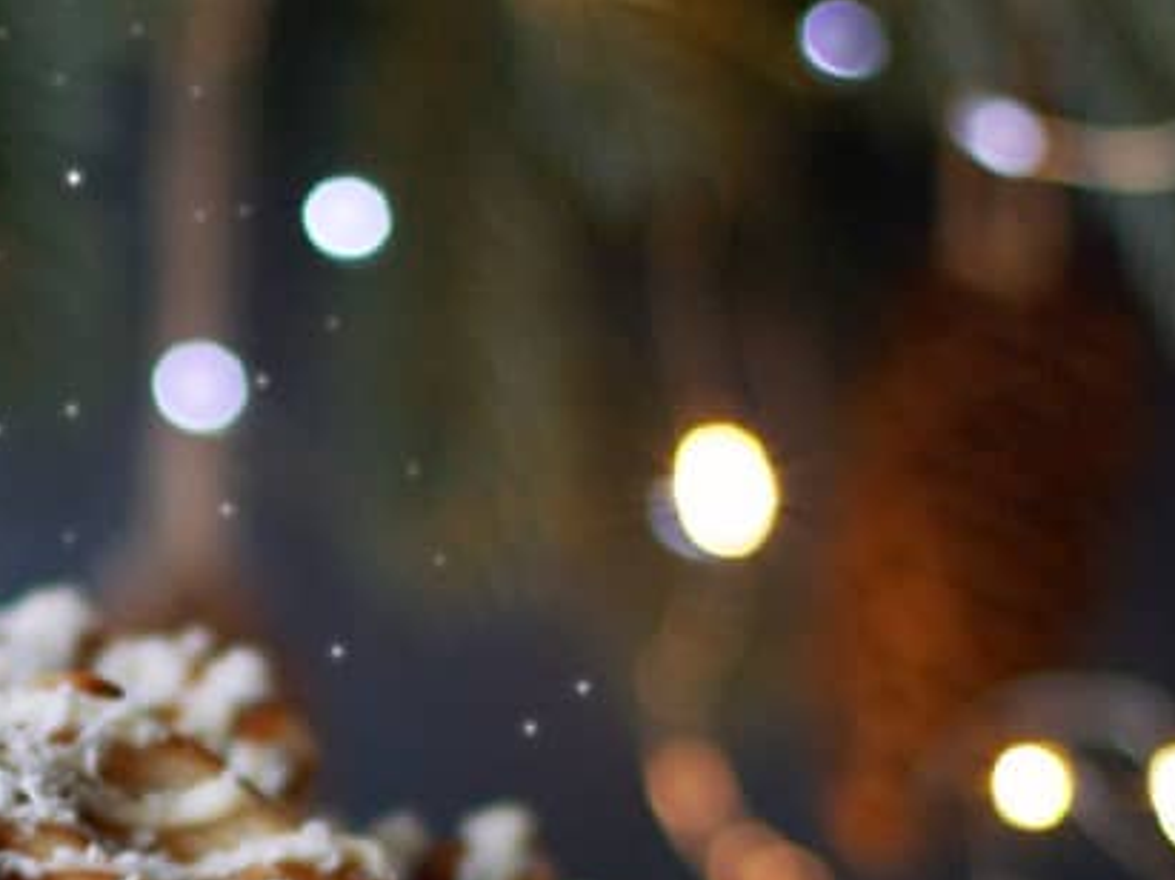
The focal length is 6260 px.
Question: Longest visible extent of the pine cone ornament? Roughly is fine. Reply in plain English.
Answer: The physical length of the pine cone ornament comes to roughly 102mm.

Question: Grasp planning: width of the pine cone ornament? Roughly is fine. Reply in plain English.
Answer: The width of the pine cone ornament is 46mm.

Question: How far away does the pine cone ornament sit from the point where this was shot? Roughly is fine. Reply in plain English.
Answer: From where the picture was taken, the pine cone ornament is about 999mm away.

